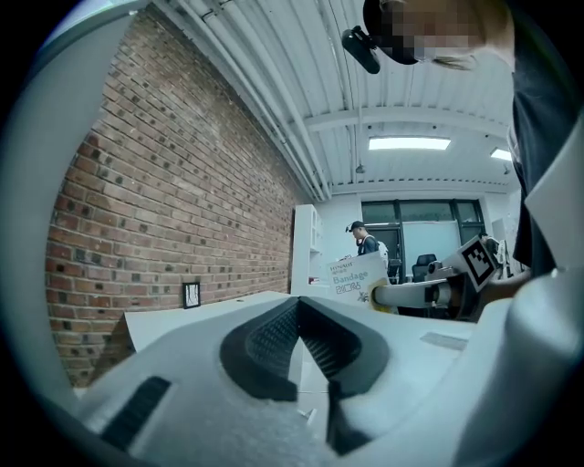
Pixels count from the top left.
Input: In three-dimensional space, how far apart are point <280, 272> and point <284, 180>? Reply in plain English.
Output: Point <284, 180> lies at a distance from point <280, 272> of about 130 cm.
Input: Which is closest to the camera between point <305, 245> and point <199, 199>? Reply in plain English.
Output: Between point <305, 245> and point <199, 199>, the lens is nearest to point <199, 199>.
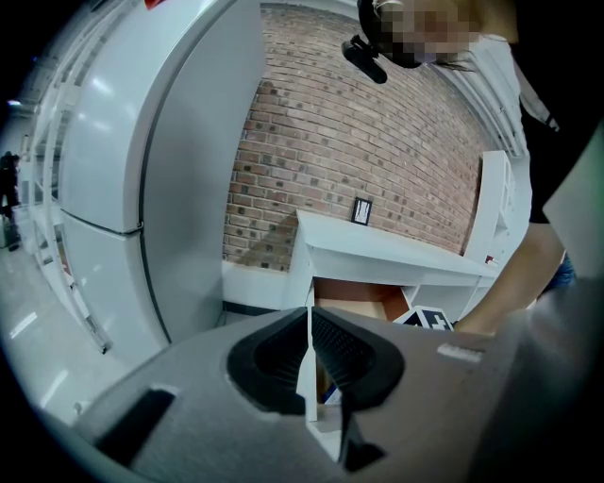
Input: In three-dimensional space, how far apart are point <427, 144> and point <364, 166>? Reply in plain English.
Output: Point <364, 166> lies at a distance from point <427, 144> of about 62 cm.
